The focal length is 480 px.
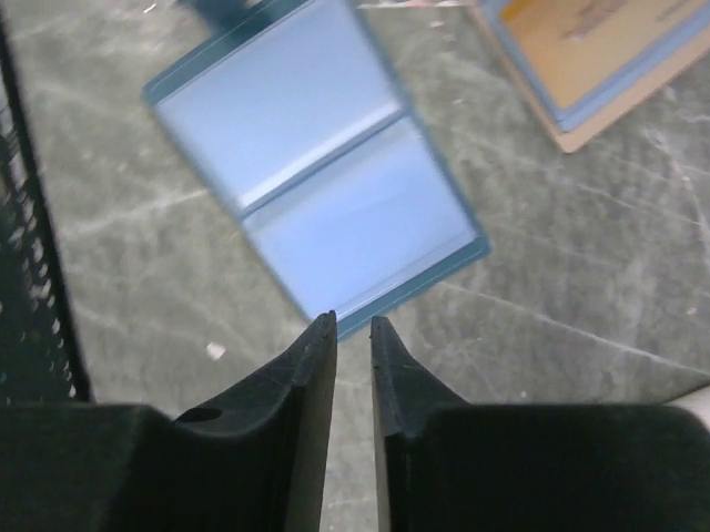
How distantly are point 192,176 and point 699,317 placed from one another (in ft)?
0.963

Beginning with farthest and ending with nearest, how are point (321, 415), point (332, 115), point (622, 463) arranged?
point (332, 115), point (321, 415), point (622, 463)

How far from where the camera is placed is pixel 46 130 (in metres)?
0.232

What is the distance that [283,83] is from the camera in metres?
0.212

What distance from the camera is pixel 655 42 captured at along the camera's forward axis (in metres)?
0.215

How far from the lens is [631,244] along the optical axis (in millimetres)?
258

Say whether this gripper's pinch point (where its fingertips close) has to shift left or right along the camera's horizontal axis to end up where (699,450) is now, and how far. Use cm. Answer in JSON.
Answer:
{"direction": "right", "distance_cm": 2.3}

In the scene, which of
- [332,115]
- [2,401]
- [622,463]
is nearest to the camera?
[622,463]

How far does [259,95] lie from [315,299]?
10.2cm

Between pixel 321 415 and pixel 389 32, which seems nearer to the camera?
pixel 321 415

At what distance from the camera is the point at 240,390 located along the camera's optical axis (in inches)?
3.44

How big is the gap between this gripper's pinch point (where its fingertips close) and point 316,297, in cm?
10.2

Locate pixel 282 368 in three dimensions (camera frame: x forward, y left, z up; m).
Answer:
(0.098, 0.015, -0.021)

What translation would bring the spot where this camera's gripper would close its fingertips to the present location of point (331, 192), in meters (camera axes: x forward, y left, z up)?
(0.083, 0.010, 0.053)

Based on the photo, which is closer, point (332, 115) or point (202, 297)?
point (332, 115)

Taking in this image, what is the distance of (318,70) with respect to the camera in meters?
0.211

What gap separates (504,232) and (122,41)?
0.206 meters

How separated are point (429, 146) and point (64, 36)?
0.174 m

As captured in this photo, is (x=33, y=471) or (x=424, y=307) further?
(x=424, y=307)

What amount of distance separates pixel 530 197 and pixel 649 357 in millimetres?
128

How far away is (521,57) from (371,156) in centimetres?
8.3

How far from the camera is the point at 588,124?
23.2 cm

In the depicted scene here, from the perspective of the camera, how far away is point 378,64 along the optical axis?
0.213m

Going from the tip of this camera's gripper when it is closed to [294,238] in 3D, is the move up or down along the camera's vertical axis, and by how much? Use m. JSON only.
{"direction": "up", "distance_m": 0.031}

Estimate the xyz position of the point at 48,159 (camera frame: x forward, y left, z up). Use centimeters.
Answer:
(23.6, 14.9, 5.2)

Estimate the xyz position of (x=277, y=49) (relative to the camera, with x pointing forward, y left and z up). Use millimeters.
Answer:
(204, 33, 92)

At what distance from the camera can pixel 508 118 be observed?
235mm
